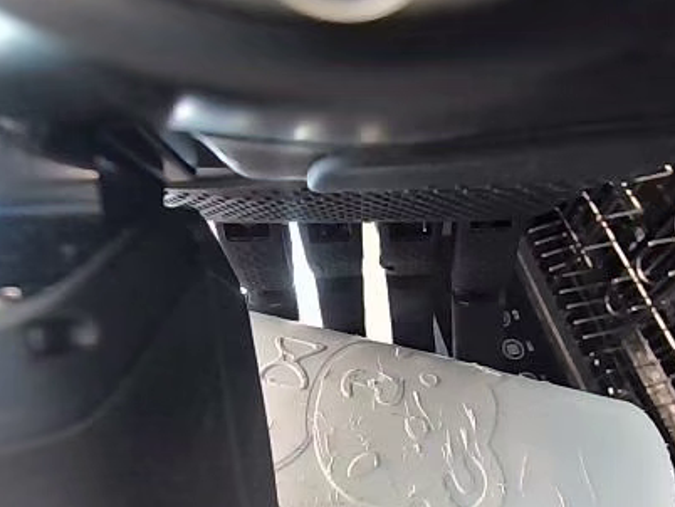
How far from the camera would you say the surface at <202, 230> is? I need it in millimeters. 63 mm
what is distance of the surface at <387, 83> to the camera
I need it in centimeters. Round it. 5 cm
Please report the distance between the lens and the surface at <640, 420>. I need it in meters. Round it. 0.10 m
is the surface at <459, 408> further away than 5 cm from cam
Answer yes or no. Yes
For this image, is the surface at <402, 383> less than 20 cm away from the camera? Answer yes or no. Yes
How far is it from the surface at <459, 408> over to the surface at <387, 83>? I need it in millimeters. 71 mm
